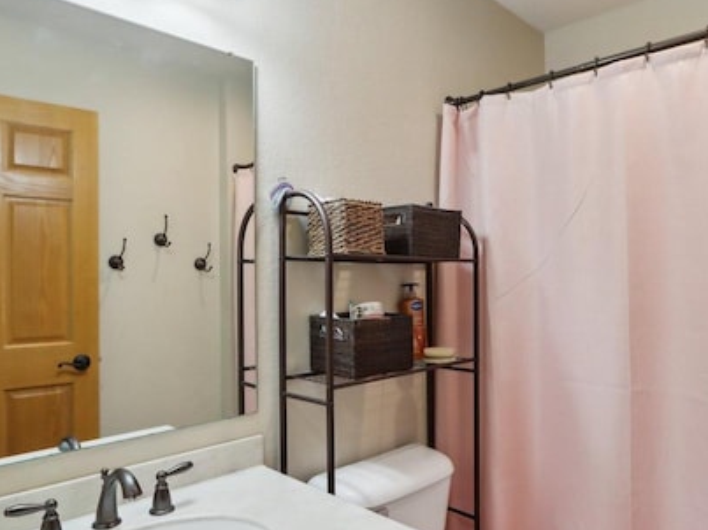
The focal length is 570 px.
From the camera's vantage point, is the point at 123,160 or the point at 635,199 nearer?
the point at 123,160

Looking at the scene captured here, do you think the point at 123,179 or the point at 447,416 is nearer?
the point at 123,179

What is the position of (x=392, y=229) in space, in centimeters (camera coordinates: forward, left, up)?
(161, -12, 10)

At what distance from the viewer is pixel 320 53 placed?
1595mm

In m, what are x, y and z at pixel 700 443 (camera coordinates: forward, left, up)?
(1.41, -0.92, -0.47)

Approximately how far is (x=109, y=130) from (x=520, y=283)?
121 cm

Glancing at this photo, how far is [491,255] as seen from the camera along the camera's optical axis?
182 centimetres

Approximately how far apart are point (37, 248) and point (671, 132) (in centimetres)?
154

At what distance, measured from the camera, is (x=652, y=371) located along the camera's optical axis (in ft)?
4.95

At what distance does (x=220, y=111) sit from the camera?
1.40m

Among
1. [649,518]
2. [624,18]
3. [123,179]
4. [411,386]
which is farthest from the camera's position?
[624,18]

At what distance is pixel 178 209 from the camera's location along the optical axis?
1351 millimetres

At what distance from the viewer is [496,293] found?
71.3 inches

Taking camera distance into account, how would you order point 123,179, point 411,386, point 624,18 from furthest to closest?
point 624,18 → point 411,386 → point 123,179

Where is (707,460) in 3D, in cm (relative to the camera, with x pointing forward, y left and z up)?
(140, -93, -52)

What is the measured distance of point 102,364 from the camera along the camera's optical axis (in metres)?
1.24

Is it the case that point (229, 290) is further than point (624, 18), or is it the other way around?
point (624, 18)

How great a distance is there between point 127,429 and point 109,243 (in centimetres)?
40

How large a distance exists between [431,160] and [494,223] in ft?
1.04

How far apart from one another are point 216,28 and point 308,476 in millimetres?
1159

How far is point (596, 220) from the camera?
160 centimetres

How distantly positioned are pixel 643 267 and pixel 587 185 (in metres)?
0.29

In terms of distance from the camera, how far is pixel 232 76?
1.42m
